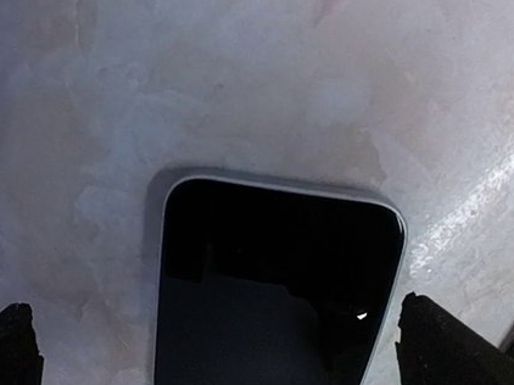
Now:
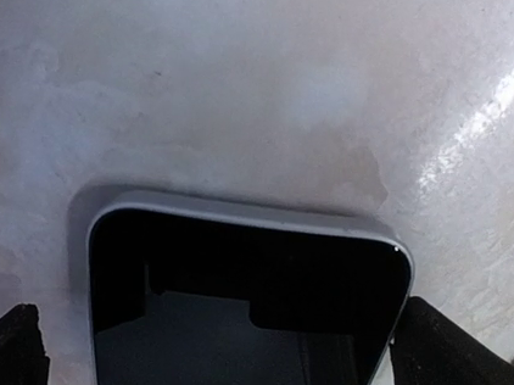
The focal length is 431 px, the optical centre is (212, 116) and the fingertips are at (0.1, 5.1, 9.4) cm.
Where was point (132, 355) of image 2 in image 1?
[189, 306]
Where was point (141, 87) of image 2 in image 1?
[208, 95]
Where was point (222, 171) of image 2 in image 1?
[265, 156]
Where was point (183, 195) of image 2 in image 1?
[236, 172]
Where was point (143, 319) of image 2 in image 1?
[200, 285]
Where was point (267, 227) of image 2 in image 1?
[296, 192]
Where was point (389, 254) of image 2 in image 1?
[386, 216]
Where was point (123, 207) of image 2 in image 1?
[193, 178]
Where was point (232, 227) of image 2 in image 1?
[271, 192]
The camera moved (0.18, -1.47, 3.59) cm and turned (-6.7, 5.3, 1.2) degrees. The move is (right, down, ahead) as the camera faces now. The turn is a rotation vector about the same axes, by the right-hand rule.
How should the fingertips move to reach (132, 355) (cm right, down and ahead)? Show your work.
Same point in image 1: (189, 306)
Lens distortion: too large to triangulate
Estimated depth ≈ 9.3 cm
Right of the camera ≈ -2.0 cm
Down from the camera ≈ 5.8 cm
From the fingertips = (right, down, depth) - fingertips = (-2.0, 5.8, 9.3) - (0.1, 5.1, 9.4) = (-2.1, 0.7, -0.1) cm
Between the fingers? maybe
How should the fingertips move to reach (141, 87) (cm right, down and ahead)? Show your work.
Same point in image 1: (208, 95)
Lens distortion: small
With the camera's turn undone = (208, 95) rotated by (6.7, -5.3, -1.2) degrees = (167, 44)
Shift in y = 44 - 87 = -43 px
Pixels from centre = 44 - 116 = -72 px
Depth = (focal length * move down - pixels from centre * move ahead) / shift = (431 * (-1.47) - (-72) * 3.59) / (-43) = (-633.57 - (-258.48)) / (-43) = -375.09 / (-43) = 8.7 cm
Right of the camera = (x - centre x) * depth / focal length = (141 - 212) * 8.7 / 431 = -1.4 cm
Down from the camera = (y - centre y) * depth / focal length = (87 - 116) * 8.7 / 431 = -0.6 cm
From the fingertips = (right, down, depth) - fingertips = (-1.4, -0.6, 8.7) - (0.1, 5.1, 9.4) = (-1.5, -5.7, -0.7) cm
Between the fingers? no
